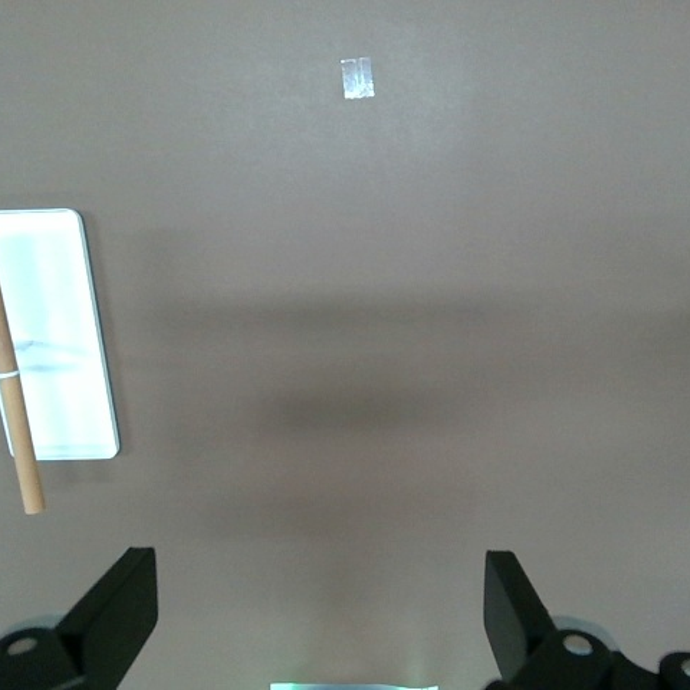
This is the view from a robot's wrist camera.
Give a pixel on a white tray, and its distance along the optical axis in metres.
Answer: (55, 288), 0.503m
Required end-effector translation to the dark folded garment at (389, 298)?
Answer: Not in view.
